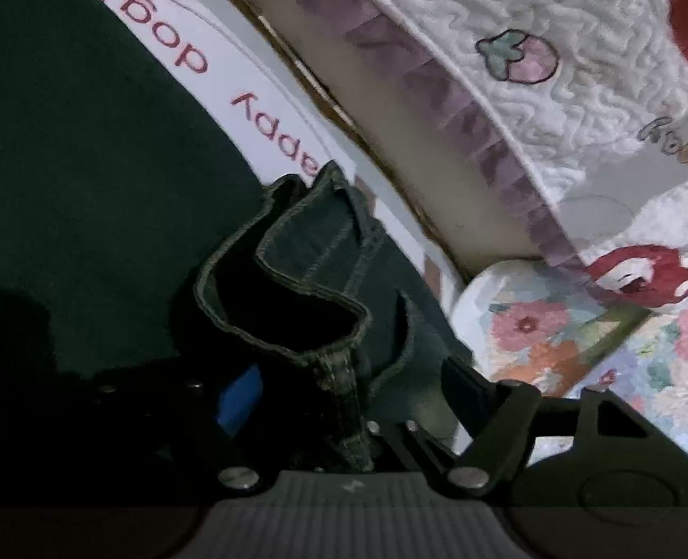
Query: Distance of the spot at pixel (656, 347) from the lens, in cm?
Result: Around 62.3 cm.
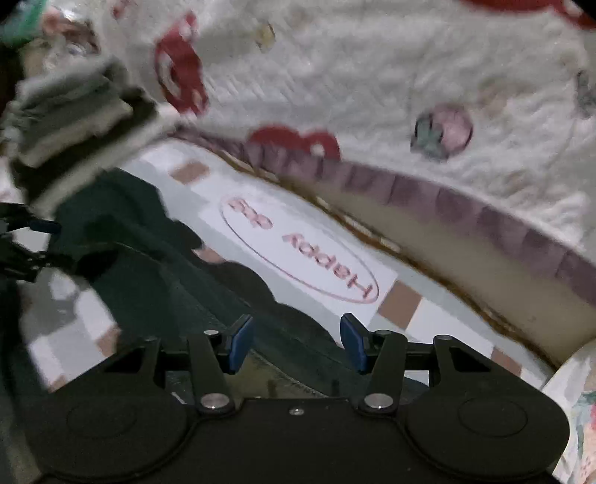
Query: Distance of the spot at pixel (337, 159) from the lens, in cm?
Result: Around 36.6 cm.
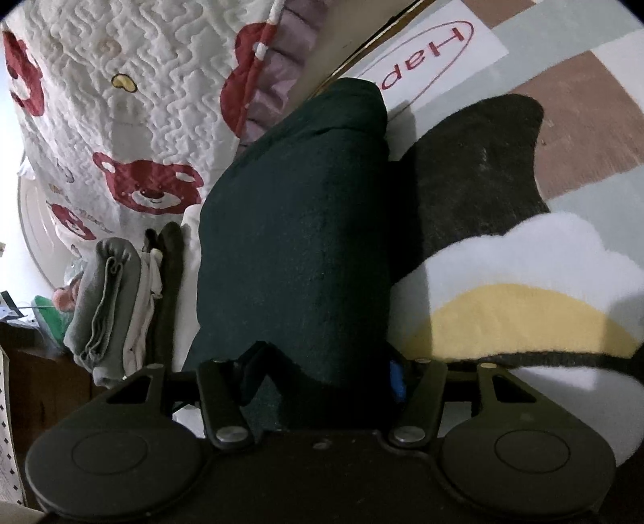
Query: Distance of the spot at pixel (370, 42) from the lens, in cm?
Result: Around 23.7 cm.
